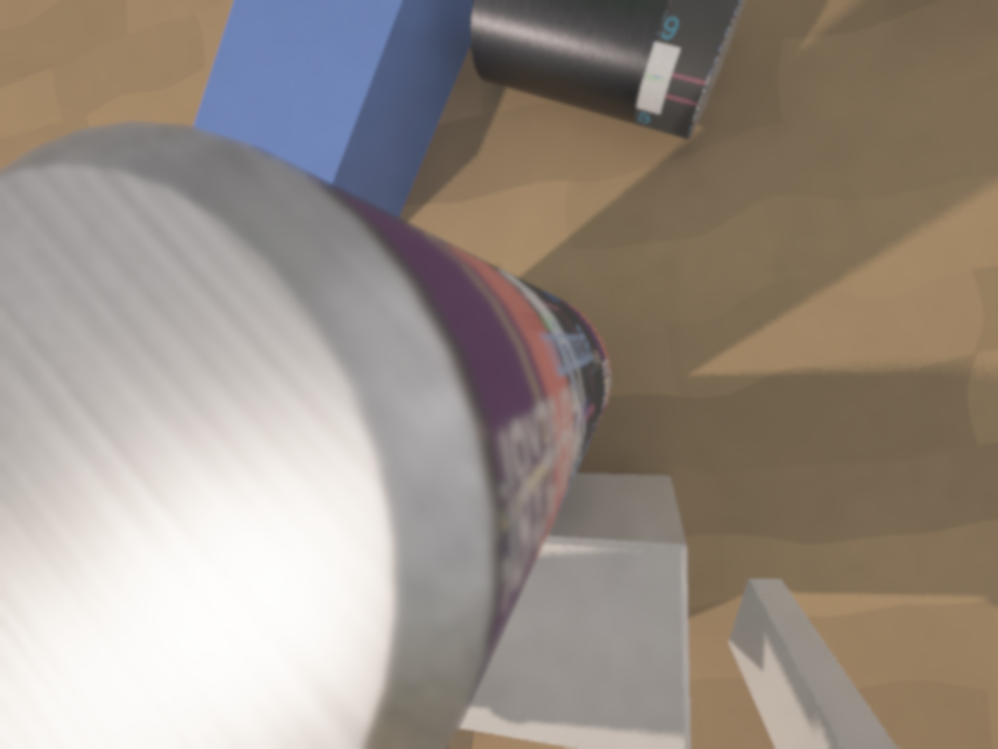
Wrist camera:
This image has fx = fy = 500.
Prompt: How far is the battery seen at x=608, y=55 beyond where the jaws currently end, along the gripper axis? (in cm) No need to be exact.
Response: 5 cm.

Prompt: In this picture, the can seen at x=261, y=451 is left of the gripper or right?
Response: Left.

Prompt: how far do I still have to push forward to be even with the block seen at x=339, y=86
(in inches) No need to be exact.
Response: 2 in.

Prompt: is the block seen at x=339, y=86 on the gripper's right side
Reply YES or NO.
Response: NO.

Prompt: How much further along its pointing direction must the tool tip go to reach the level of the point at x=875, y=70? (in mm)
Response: 62 mm.

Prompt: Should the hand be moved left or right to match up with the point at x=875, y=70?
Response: Right.

